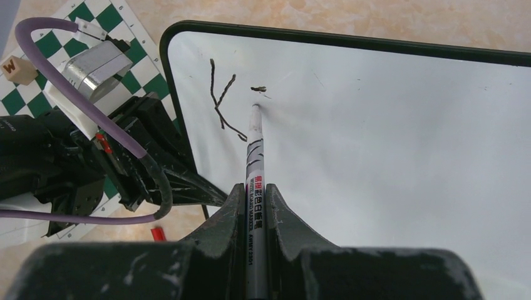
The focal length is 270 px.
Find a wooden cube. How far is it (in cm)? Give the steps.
Location: (19, 71)
Edges: (15, 82), (23, 59)
Size in pixels = √((23 − 15)² + (82 − 59)²) = 24 px
Actual size ≈ 4.0 cm
Distance from the camera = focal length × actual size ÷ size in pixels = 270 × 4.0 ÷ 24 = 45.0 cm
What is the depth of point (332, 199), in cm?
24.0
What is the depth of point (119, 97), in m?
0.239
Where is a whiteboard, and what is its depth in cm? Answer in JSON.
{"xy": [397, 129], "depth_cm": 17.3}
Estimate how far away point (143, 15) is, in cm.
42.7
